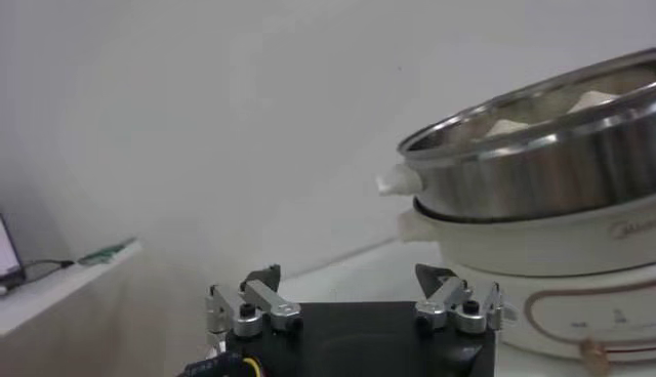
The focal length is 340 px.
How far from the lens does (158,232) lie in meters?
0.730

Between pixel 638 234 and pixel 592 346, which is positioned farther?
pixel 592 346

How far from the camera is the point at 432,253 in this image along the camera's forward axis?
1.956 ft

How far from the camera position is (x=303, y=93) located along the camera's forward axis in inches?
26.00

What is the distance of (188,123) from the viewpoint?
2.231 ft

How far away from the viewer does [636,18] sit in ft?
2.006

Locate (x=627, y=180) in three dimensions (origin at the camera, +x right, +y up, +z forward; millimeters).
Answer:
(207, 8, 232)

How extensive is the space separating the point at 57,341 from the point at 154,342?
0.233 metres

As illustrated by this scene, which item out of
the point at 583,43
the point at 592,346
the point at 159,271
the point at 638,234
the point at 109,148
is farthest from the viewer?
the point at 159,271

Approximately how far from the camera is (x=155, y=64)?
2.156 ft

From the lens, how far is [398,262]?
24.06 inches

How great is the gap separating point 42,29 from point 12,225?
424 millimetres

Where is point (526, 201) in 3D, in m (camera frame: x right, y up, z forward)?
(0.154, -0.008, 0.265)

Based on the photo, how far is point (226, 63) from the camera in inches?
25.70

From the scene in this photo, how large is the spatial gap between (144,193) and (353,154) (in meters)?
0.451

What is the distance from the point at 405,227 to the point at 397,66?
0.376 meters

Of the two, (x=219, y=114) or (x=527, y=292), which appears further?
(x=219, y=114)

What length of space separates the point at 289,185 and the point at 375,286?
0.891 ft

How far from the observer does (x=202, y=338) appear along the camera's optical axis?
0.781 m

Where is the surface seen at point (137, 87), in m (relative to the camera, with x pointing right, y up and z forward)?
(-0.387, 0.208, 0.667)

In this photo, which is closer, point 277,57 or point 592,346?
point 592,346

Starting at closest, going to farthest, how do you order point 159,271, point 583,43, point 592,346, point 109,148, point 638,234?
point 638,234
point 592,346
point 583,43
point 109,148
point 159,271

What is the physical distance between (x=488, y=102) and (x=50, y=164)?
2.802 ft
